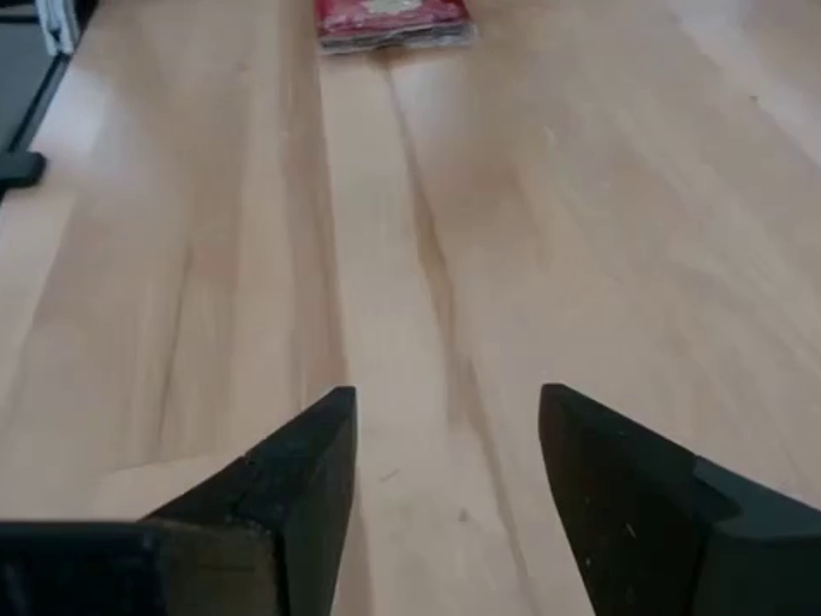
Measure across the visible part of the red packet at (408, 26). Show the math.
Real size ≈ 10.3 cm
Opposite edges: (318, 26), (473, 26)
Size in the image = 473 − 318 = 155 px
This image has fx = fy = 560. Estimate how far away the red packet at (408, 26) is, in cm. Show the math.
Depth = focal length × real size / size in the image = 560 × 10.3 / 155 = 37.2 cm
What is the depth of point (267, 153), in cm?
31.1
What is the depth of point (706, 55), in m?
0.330
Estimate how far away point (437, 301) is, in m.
0.233
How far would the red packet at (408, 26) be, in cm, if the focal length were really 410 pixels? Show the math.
Depth = focal length × real size / size in the image = 410 × 10.3 / 155 = 27.2 cm
